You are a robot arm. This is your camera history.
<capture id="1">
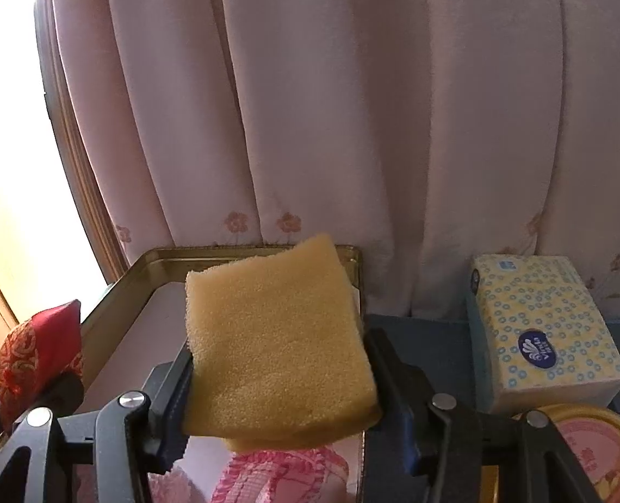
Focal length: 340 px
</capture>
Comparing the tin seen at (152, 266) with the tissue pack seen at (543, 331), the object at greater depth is the tin.
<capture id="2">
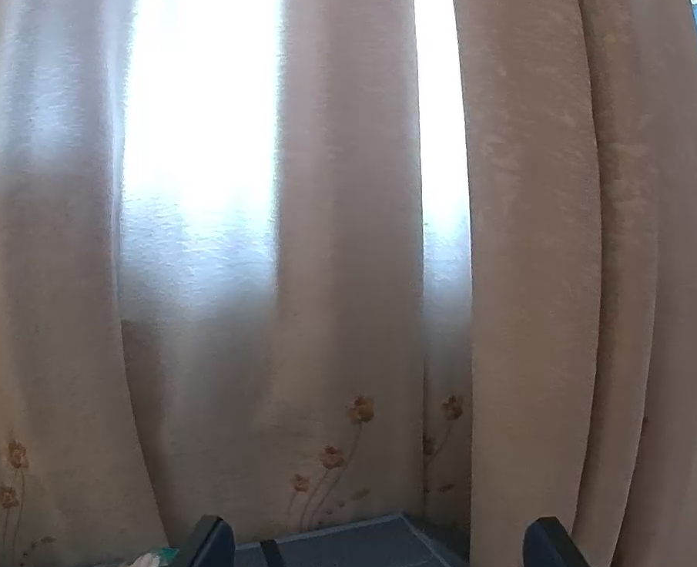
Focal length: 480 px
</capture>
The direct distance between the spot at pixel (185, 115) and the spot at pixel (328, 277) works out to 13 cm.
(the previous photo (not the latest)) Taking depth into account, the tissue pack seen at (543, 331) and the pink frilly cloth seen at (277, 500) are 16 cm apart.
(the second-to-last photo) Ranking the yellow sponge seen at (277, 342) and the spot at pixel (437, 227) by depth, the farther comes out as the spot at pixel (437, 227).
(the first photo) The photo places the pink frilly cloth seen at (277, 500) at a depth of 9 cm.
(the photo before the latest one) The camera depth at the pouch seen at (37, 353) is 11 cm.
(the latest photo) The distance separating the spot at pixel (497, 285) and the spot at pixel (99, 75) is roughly 25 cm.
